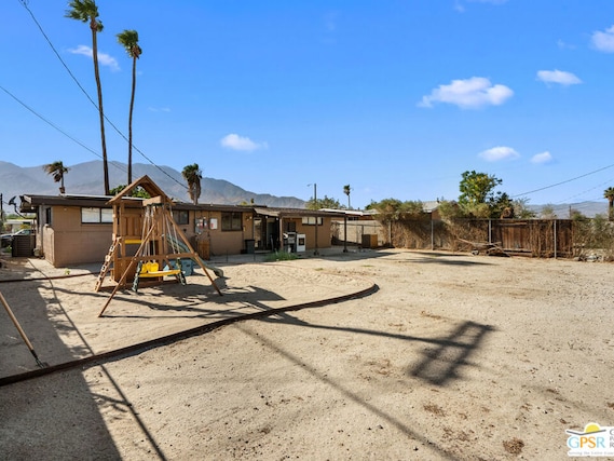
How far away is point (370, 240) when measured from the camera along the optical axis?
2395cm

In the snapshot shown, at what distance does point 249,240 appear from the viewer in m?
19.3

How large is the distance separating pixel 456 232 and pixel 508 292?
1241 cm

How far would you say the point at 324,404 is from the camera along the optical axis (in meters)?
3.35

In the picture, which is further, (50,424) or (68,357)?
(68,357)

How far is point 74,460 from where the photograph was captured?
8.49ft

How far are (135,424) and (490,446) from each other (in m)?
2.88

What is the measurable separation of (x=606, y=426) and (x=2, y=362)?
631cm

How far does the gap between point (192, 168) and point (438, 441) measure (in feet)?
105

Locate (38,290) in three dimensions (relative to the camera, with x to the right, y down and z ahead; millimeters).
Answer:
(-6549, 1481, 8938)

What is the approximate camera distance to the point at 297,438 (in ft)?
9.25

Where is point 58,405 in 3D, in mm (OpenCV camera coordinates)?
(-2294, 1622, 3384)

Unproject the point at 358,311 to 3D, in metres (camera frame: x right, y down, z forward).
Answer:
(1.01, 1.57, 6.83)

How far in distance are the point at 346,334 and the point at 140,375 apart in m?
2.82

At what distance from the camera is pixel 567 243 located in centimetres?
1645

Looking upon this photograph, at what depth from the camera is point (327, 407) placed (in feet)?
10.8

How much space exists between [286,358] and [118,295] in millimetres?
5604

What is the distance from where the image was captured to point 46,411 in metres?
3.26

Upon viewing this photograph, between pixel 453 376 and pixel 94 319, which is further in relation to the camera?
pixel 94 319

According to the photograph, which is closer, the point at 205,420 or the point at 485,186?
the point at 205,420

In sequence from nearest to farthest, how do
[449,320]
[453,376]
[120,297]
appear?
[453,376]
[449,320]
[120,297]

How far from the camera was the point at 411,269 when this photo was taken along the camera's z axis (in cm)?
1318

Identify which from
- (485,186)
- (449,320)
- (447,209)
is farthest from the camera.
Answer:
(485,186)
